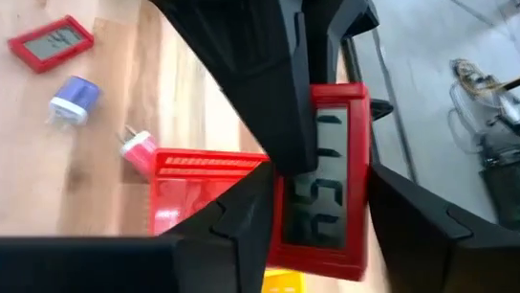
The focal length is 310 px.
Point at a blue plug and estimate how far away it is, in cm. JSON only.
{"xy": [75, 100], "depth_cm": 29.8}
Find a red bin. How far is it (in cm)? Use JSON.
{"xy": [211, 170], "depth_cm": 33.5}
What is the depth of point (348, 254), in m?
0.10
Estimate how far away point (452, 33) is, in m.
3.34
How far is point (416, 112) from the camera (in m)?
2.36
